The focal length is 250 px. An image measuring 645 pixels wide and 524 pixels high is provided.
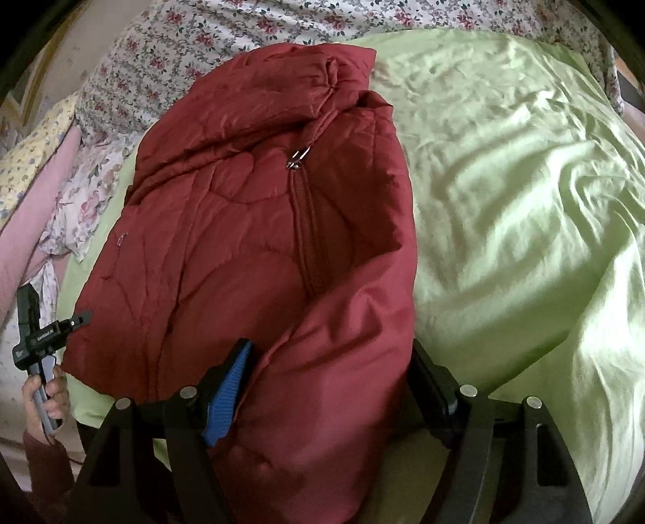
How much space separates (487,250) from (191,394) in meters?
0.165

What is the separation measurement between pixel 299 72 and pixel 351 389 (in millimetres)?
311

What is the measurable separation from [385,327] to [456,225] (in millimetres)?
97

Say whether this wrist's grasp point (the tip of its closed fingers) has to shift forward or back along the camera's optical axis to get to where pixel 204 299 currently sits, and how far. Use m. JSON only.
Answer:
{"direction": "forward", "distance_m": 0.034}

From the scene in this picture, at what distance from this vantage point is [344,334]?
0.295 feet

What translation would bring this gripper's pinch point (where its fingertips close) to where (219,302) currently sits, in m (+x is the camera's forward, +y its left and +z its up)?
(0.025, 0.073, 0.018)

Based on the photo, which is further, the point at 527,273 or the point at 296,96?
the point at 296,96

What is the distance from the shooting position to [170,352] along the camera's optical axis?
0.161 meters

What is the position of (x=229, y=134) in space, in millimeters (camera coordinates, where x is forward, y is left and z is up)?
(242, 115, 166)

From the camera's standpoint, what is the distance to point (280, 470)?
65 millimetres

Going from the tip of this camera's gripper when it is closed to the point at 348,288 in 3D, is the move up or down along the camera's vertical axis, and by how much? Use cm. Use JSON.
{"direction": "up", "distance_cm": 3.1}

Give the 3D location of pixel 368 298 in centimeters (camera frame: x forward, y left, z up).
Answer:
(9.7, -1.6, -0.9)

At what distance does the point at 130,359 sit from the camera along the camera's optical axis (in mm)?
180

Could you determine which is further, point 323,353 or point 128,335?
point 128,335

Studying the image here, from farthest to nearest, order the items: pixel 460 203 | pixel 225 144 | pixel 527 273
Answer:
pixel 225 144, pixel 460 203, pixel 527 273

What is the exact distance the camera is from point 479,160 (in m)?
0.160

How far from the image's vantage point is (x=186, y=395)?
0.068m

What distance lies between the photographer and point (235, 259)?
173mm

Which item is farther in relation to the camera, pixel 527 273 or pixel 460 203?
pixel 460 203

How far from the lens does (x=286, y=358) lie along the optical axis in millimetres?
89

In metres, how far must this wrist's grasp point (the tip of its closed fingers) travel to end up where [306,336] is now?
0.040

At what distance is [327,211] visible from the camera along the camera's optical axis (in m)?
0.158

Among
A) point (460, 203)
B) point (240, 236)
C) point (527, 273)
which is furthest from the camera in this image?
point (240, 236)

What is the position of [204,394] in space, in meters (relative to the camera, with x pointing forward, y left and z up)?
(0.070, 0.042, -0.041)

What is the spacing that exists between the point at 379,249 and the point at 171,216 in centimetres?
25.8

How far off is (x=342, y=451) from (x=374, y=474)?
0.84 inches

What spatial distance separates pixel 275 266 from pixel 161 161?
28.8cm
